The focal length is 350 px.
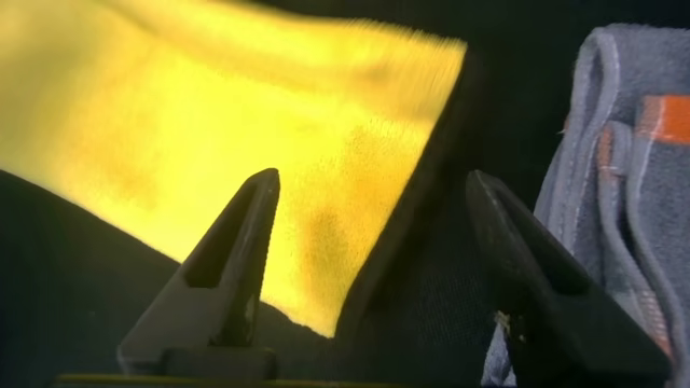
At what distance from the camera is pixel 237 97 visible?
0.639ft

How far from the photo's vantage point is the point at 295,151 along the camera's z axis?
0.188 m

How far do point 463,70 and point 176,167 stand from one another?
0.163m

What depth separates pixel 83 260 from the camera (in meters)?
0.209

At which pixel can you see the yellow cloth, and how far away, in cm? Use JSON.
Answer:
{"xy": [270, 151], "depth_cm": 18.9}

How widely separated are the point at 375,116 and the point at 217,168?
9.0 centimetres

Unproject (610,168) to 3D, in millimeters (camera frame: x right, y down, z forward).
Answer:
(109, -12, 141)

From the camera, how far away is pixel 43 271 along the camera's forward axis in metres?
0.213

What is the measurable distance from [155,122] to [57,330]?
0.139m

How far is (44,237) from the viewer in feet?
0.706

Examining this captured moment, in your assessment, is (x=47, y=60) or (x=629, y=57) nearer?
(x=629, y=57)

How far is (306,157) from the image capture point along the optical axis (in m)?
0.186

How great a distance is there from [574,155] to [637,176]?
0.095 ft

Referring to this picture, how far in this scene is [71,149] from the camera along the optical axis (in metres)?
0.204

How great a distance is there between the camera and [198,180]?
7.56 inches

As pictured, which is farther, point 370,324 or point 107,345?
point 107,345

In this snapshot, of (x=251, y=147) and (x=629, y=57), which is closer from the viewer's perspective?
(x=629, y=57)

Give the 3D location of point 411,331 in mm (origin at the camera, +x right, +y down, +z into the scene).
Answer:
(34, 66, 173)
